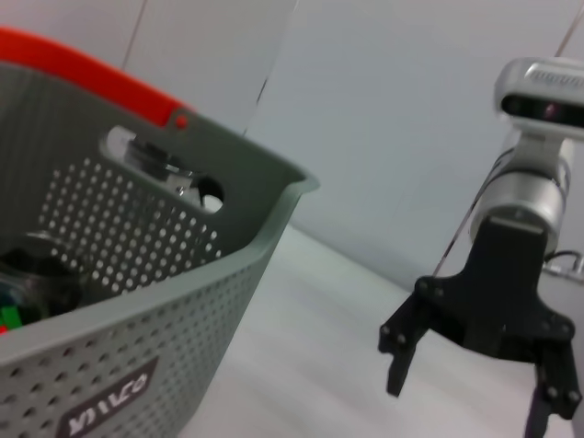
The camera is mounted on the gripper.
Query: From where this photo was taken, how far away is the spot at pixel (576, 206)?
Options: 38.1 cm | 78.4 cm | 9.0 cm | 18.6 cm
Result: 78.4 cm
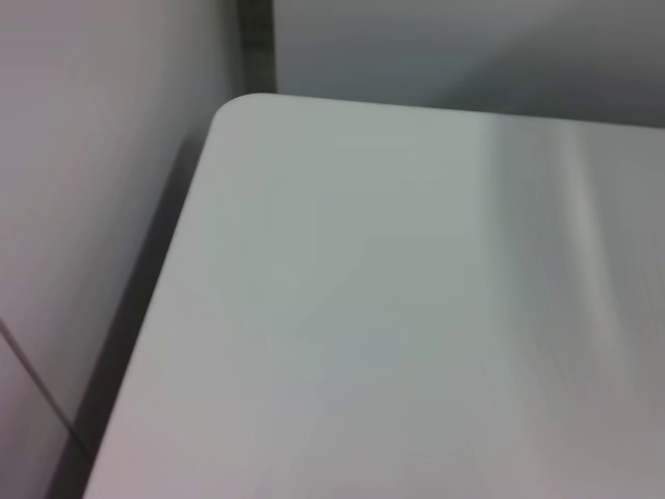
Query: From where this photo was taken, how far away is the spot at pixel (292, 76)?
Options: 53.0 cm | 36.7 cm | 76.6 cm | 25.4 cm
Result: 53.0 cm
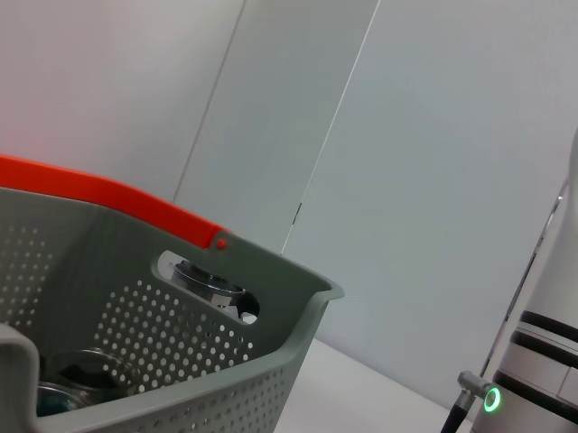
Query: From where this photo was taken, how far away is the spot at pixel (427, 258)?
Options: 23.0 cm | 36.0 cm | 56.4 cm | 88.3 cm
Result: 88.3 cm
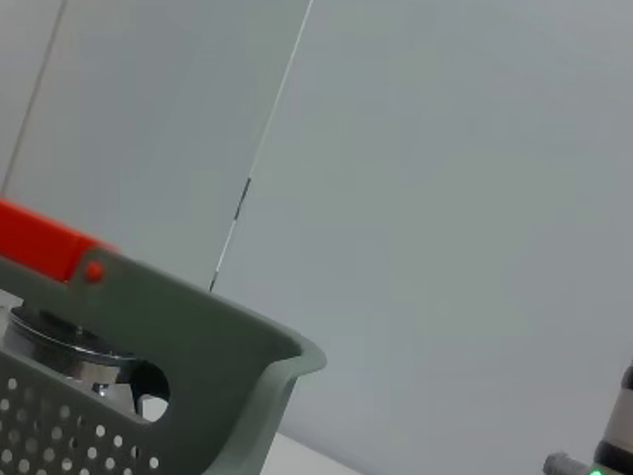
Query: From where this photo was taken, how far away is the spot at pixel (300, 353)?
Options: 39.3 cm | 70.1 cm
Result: 39.3 cm
